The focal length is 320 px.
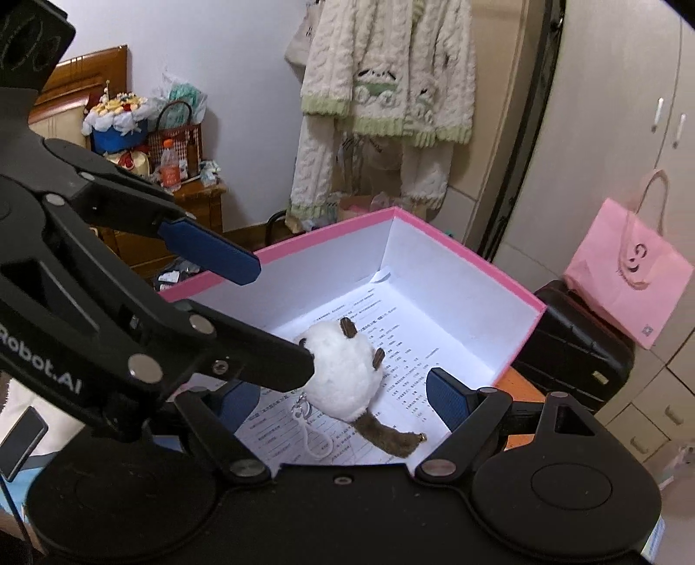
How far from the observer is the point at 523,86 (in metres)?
0.785

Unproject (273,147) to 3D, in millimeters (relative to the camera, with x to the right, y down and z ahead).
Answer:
(-316, -704, 1339)

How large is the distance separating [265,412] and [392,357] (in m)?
0.145

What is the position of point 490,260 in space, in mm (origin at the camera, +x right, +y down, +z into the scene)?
(514, -145, 1039)

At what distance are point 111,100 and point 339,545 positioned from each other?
4.046 ft

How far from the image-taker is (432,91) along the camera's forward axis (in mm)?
804

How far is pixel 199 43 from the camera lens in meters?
0.842

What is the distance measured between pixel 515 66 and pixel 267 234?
1.361 m

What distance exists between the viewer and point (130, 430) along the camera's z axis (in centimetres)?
5.1

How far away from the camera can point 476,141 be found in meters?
0.958

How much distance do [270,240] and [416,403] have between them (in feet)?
4.853

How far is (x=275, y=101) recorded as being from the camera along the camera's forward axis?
1.193 metres

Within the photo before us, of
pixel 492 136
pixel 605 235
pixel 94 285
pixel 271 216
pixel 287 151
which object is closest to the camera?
pixel 94 285

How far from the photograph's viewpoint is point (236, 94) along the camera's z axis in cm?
107.8

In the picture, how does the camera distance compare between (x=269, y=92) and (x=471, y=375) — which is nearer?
(x=471, y=375)

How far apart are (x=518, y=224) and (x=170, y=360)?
1021 millimetres

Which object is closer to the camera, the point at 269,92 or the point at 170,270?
the point at 170,270

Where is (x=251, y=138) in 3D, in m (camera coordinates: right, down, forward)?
(-0.398, -0.715, 1.253)

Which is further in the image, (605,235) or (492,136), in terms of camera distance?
(492,136)

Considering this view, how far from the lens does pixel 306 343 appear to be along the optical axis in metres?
0.266

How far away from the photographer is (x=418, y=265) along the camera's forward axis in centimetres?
37.4

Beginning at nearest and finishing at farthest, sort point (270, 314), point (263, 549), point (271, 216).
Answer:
1. point (263, 549)
2. point (270, 314)
3. point (271, 216)

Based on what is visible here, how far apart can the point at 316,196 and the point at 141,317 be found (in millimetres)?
936
